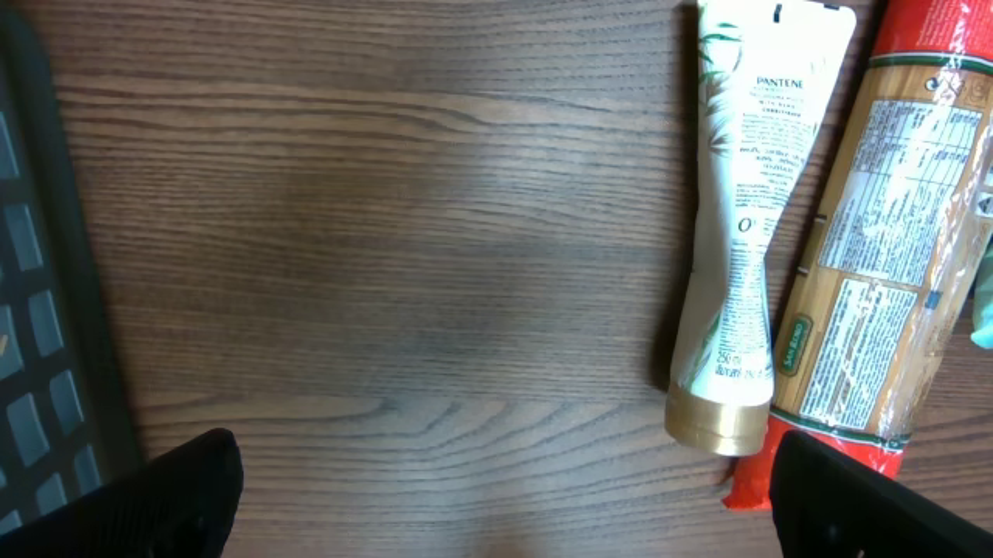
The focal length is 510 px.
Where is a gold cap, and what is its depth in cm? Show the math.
Location: (716, 427)
Edge pixels: (708, 450), (719, 403)
Size in pixels = √((719 − 708)² + (450 − 403)²) = 48 px
Physical size ≈ 2.4 cm
Depth = focal length × physical size / size in pixels = 510 × 2.4 / 48 = 25.5 cm
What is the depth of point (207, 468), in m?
0.085
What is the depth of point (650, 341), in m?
0.279
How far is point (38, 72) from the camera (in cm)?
22.9
